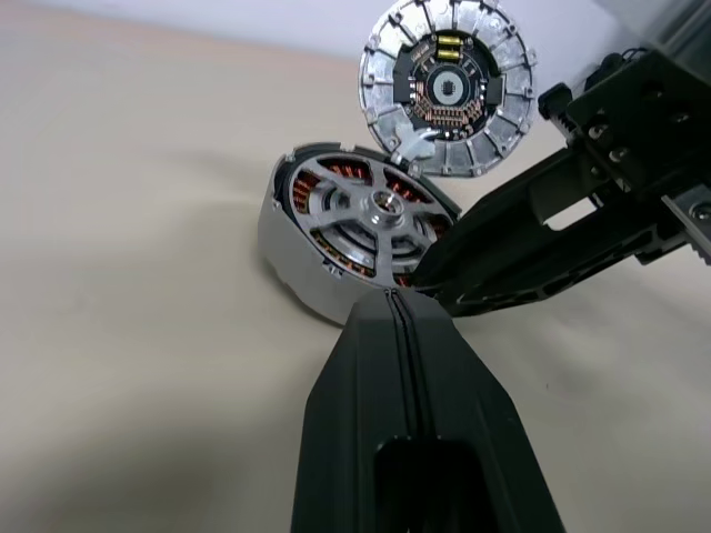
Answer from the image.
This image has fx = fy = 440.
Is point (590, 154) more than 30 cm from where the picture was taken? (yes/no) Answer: no
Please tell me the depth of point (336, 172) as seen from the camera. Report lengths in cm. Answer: Somewhere near 18.9 cm.
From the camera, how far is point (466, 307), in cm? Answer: It's 15.4 cm away.
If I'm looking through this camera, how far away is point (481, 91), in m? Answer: 0.170 m.
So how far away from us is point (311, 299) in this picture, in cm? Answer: Maybe 16.7 cm.
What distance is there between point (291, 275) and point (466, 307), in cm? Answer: About 6.6 cm, straight-line.
